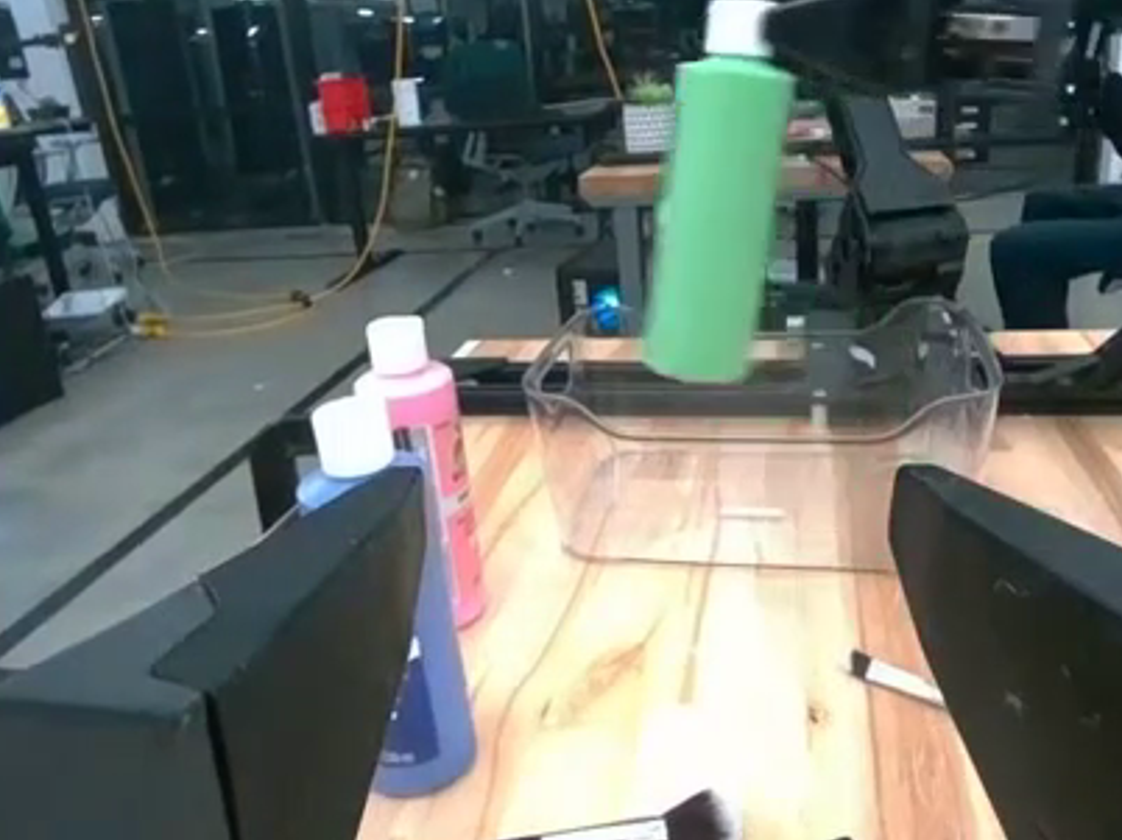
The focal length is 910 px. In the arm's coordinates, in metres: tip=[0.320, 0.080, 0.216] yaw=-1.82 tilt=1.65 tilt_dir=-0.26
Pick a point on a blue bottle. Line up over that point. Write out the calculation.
Blue bottle: pixel (428, 754)
Going straight down, the gripper lands: below the picture
Gap right in the picture ~ -0.097 m
Gap up in the picture ~ 0.202 m
Picture right, in the arm's axes = (cos(yaw), sin(yaw)) = (cos(-1.82), sin(-1.82)) = (-0.247, -0.969)
Picture up, in the arm's axes = (-sin(yaw), cos(yaw)) = (0.969, -0.247)
Move = gap right * picture right + gap up * picture up = -0.097 * (-0.247, -0.969) + 0.202 * (0.969, -0.247) = (0.220, 0.044) m
New position = tip + move = (0.320, 0.080) + (0.220, 0.044) = (0.540, 0.124) m
Distance to move = sqrt(0.220**2 + 0.044**2) = 0.224 m
Lined up before the move (within 0.02 m)? 0.224 >= 0.02, so no
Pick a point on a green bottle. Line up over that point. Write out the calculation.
Green bottle: pixel (738, 93)
Going straight down, the gripper lands: below the picture
Gap right in the picture ~ 0.054 m
Gap up in the picture ~ 0.290 m
Picture right, in the arm's axes = (cos(yaw), sin(yaw)) = (cos(-1.82), sin(-1.82)) = (-0.247, -0.969)
Picture up, in the arm's axes = (-sin(yaw), cos(yaw)) = (0.969, -0.247)
Move = gap right * picture right + gap up * picture up = 0.054 * (-0.247, -0.969) + 0.290 * (0.969, -0.247) = (0.268, -0.124) m
New position = tip + move = (0.320, 0.080) + (0.268, -0.124) = (0.588, -0.044) m
Distance to move = sqrt(0.268**2 + (-0.124)**2) = 0.295 m
Lined up before the move (within 0.02 m)? 0.295 >= 0.02, so no
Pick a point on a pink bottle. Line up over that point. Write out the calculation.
Pink bottle: pixel (408, 380)
Going straight down, the gripper lands: below the picture
Gap right in the picture ~ -0.108 m
Gap up in the picture ~ 0.314 m
Picture right, in the arm's axes = (cos(yaw), sin(yaw)) = (cos(-1.82), sin(-1.82)) = (-0.247, -0.969)
Picture up, in the arm's axes = (-sin(yaw), cos(yaw)) = (0.969, -0.247)
Move = gap right * picture right + gap up * picture up = -0.108 * (-0.247, -0.969) + 0.314 * (0.969, -0.247) = (0.331, 0.027) m
New position = tip + move = (0.320, 0.080) + (0.331, 0.027) = (0.651, 0.107) m
Distance to move = sqrt(0.331**2 + 0.027**2) = 0.332 m
Lined up before the move (within 0.02 m)? 0.332 >= 0.02, so no
